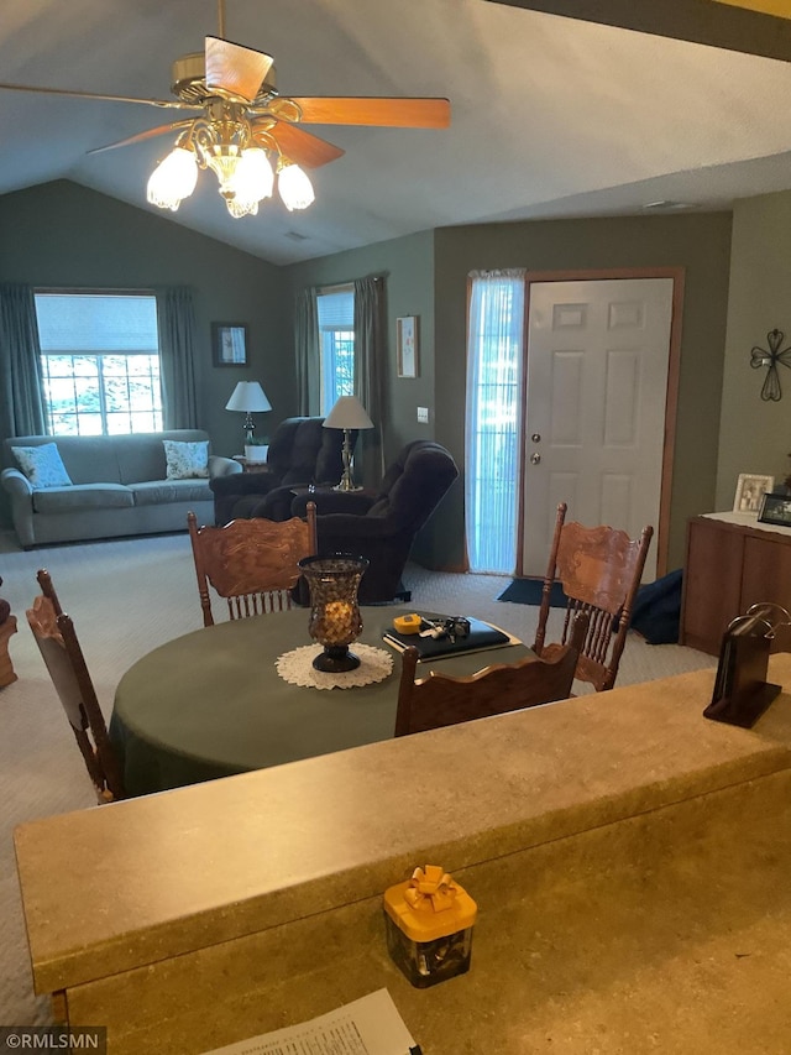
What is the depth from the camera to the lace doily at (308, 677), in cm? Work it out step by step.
Opposite edges: (275, 668), (393, 666)
Physical span across the line of sight ~ 31.0 cm
Span in the image = sqrt((393 - 275)**2 + (668 - 666)**2) = 118 px
Focal length ~ 830 px
Distance from the camera = focal length * physical span / span in the image = 830 * 31.0 / 118 = 218.1 cm
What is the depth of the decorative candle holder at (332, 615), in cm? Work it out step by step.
Opposite edges: (332, 556), (332, 673)
Physical span across the line of sight ~ 30.1 cm
Span in the image = 673 - 556 = 117 px
Distance from the camera = focal length * physical span / span in the image = 830 * 30.1 / 117 = 213.5 cm
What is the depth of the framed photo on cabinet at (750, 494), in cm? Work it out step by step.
Opposite edges: (735, 490), (772, 490)
Physical span across the line of sight ~ 19.4 cm
Span in the image = 772 - 735 = 37 px
Distance from the camera = focal length * physical span / span in the image = 830 * 19.4 / 37 = 435.2 cm
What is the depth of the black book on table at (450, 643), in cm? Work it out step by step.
Opposite edges: (383, 634), (517, 644)
Physical span across the line of sight ~ 37.4 cm
Span in the image = sqrt((517 - 383)**2 + (644 - 634)**2) = 134 px
Distance from the camera = focal length * physical span / span in the image = 830 * 37.4 / 134 = 231.7 cm
